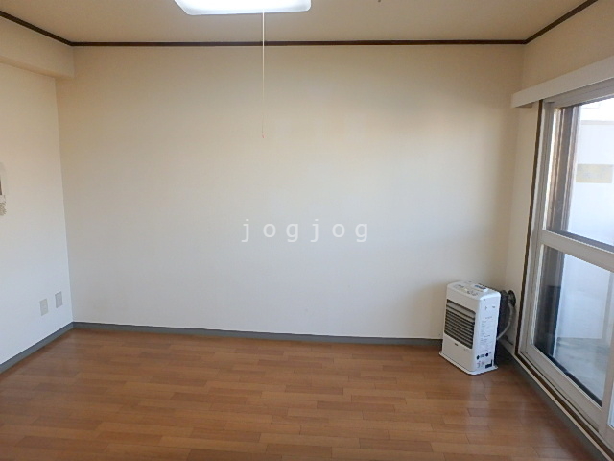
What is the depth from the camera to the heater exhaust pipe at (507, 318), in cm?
283.7
